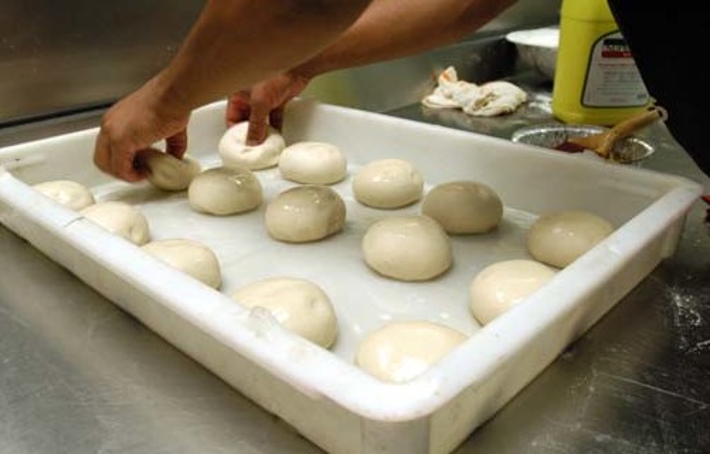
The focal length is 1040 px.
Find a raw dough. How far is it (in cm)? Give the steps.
Pixel: (406, 349)
Edge pixels: (356, 362), (465, 335)
Size in the image = √((465 - 356)² + (362 - 335)²) = 112 px
Physical size ≈ 10.6 cm
Depth = focal length × physical size / size in the image = 1040 × 10.6 / 112 = 98.4 cm
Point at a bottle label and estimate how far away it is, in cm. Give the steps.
Pixel: (612, 75)
Edge pixels: (607, 34), (618, 107)
Size in the image = √((618 - 607)² + (107 - 34)²) = 74 px
Physical size ≈ 10.7 cm
Depth = focal length × physical size / size in the image = 1040 × 10.7 / 74 = 150.4 cm
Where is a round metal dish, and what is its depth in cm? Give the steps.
Pixel: (571, 131)
Edge pixels: (515, 131), (654, 151)
Size in the image = √((654 - 515)² + (151 - 131)²) = 140 px
Physical size ≈ 20.6 cm
Depth = focal length × physical size / size in the image = 1040 × 20.6 / 140 = 153.0 cm
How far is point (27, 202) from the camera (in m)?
1.11
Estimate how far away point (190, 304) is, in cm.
94.1
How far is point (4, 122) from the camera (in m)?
1.35
